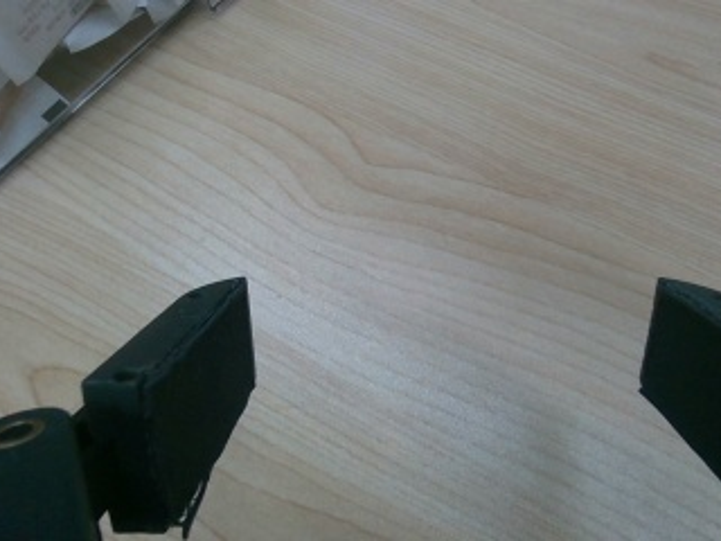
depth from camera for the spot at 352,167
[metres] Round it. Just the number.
0.18
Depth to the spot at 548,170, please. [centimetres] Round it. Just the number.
17
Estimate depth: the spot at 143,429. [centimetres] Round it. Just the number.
6
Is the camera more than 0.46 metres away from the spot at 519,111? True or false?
false
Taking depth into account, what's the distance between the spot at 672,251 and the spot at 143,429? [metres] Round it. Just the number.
0.16
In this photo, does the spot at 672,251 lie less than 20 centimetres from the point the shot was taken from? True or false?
true
